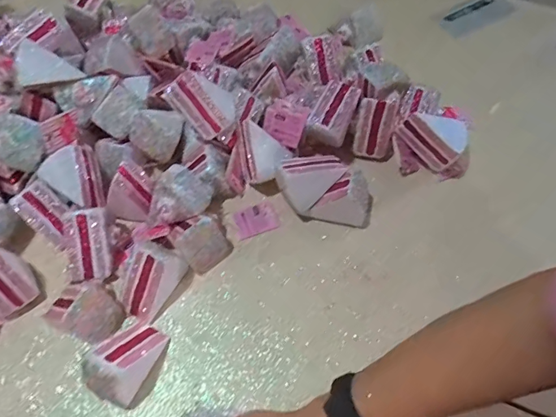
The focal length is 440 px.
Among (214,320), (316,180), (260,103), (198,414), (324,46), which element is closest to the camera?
(198,414)

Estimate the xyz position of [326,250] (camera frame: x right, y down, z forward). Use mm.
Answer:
(69, 60, 620)

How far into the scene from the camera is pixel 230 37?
2.616 ft

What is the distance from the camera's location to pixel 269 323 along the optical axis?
55.2 cm

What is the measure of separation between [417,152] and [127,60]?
51.7 cm

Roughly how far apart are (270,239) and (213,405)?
227 millimetres

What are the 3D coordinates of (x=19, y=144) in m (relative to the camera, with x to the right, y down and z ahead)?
(-0.350, -0.087, 0.591)

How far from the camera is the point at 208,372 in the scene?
51.9 centimetres

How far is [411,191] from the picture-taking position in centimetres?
71.4

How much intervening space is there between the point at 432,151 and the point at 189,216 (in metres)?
0.387

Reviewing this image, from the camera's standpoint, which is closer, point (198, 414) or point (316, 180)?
point (198, 414)

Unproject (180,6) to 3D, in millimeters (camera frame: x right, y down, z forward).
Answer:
(-198, -410, 885)

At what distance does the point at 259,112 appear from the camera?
710 mm

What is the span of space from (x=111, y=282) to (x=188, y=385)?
17.8 cm

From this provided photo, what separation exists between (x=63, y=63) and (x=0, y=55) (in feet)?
0.356

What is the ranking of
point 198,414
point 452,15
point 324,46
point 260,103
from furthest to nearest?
point 452,15 > point 324,46 > point 260,103 > point 198,414

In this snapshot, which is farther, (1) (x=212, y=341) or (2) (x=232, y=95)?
(2) (x=232, y=95)

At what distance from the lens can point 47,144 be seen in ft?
2.023

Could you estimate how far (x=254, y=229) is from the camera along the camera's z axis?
2.087 feet

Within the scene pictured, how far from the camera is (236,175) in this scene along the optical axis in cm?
67.2

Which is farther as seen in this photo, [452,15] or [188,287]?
[452,15]

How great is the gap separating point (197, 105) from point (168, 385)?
0.366 meters

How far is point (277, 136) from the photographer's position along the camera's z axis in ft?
2.165
